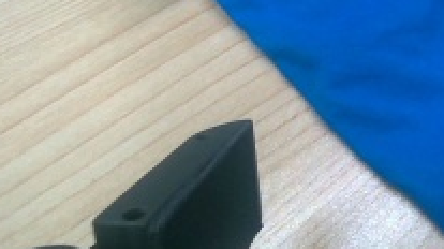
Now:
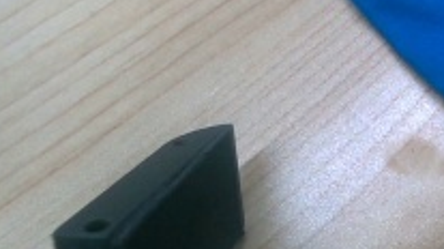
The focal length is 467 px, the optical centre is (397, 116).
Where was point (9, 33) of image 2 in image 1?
[21, 196]
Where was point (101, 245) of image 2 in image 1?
on the gripper
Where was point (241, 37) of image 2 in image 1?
hidden
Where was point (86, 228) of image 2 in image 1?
on the gripper
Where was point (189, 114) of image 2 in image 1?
out of view
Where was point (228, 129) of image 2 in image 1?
on the gripper
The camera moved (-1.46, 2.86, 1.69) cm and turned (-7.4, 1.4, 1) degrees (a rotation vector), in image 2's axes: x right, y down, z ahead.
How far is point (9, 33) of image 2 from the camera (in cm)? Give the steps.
In image 1: (21, 196)
Lens distortion: too large to triangulate
Depth by eye: about 11.5 cm
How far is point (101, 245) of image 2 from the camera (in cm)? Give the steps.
In image 1: it moves with the camera, so can't triangulate
Depth by eye: about 5.4 cm
